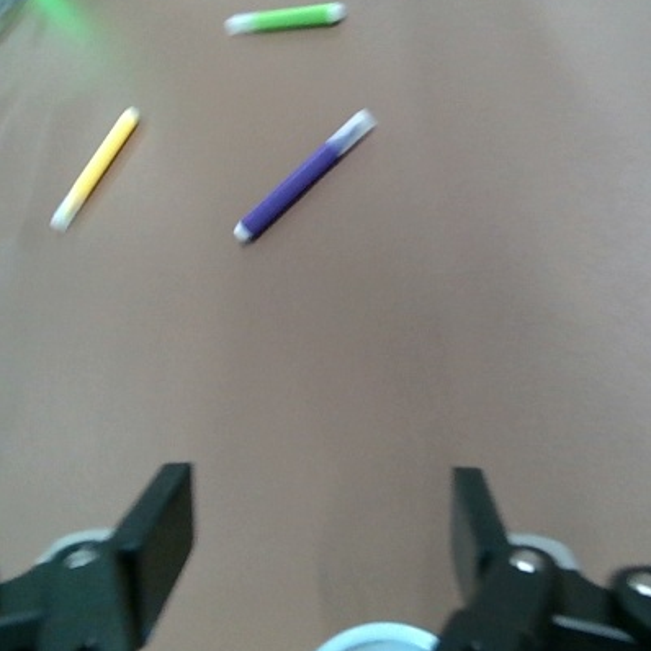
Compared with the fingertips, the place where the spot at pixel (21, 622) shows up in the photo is lower.
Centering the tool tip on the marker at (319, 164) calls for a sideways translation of 2.2 centimetres to the left.
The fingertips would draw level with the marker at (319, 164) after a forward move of 32.0 centimetres.
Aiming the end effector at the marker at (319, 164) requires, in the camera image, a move up.
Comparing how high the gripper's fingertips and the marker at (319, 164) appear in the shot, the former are lower.
